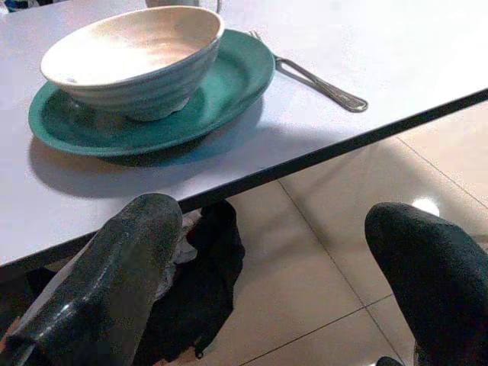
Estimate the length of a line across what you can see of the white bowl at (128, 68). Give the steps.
Actual span ≈ 11.6 cm
Endpoints: (52, 82), (217, 52)
Span in pixels = √((217 - 52)² + (82 - 52)²) = 168 px
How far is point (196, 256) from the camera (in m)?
0.797
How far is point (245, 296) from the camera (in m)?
0.864
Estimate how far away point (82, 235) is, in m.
0.194
